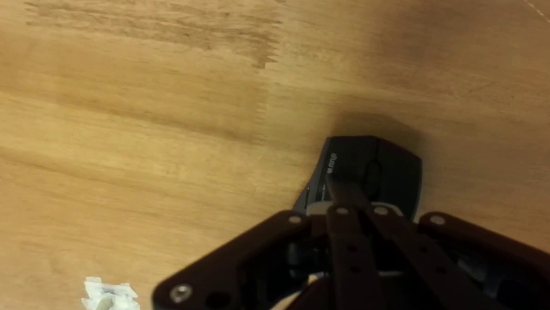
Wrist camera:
* **proximity winner the spot at pixel x=251, y=209 vs the scroll wheel at x=373, y=177:** the scroll wheel at x=373, y=177
* **depth of the spot at pixel x=96, y=251:** 9.9 inches
* **deeper object, the spot at pixel x=3, y=166 vs the spot at pixel x=33, y=70:** the spot at pixel x=3, y=166
* **camera depth of the spot at pixel x=102, y=30:** 7.2 inches
* **the spot at pixel x=444, y=36 range from camera:** 6.6 inches
* **the spot at pixel x=59, y=275 z-depth:** 10.5 inches
